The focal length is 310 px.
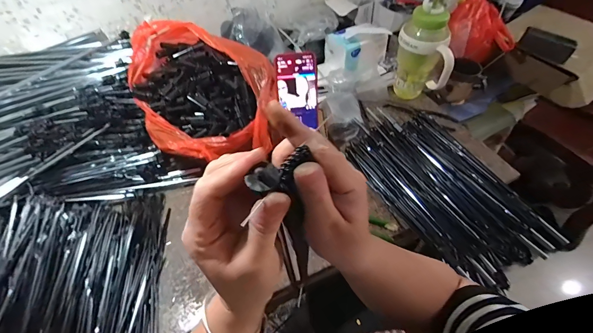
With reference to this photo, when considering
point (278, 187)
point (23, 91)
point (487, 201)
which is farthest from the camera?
point (23, 91)

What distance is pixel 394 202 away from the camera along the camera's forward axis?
588 millimetres

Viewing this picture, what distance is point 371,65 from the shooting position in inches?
31.03

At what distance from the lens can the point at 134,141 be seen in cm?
61.7

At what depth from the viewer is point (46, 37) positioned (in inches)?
27.27

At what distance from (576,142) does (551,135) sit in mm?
78

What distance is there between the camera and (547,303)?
4.223 feet

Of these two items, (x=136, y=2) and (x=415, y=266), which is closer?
(x=415, y=266)

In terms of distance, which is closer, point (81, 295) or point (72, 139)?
point (81, 295)

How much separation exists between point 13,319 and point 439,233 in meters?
0.648

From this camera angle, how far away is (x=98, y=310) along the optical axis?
453 mm

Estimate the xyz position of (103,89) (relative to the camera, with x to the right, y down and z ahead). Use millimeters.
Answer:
(-383, -153, 616)

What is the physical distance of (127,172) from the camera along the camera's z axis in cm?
62.0

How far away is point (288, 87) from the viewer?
58.9cm

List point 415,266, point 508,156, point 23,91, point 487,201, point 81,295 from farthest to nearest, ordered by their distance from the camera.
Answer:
point 508,156
point 23,91
point 487,201
point 81,295
point 415,266

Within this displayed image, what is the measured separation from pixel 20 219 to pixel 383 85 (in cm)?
78.3

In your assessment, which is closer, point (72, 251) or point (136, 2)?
point (72, 251)

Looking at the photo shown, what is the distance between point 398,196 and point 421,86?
1.226 feet

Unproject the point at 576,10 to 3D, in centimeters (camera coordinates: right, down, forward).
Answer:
(113.1, -63.1, 125.5)

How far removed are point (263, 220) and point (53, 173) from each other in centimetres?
59.2

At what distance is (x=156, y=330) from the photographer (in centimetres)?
46.3

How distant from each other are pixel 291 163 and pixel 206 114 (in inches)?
17.47

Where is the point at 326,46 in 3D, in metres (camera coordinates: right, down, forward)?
(0.082, -0.323, 0.838)
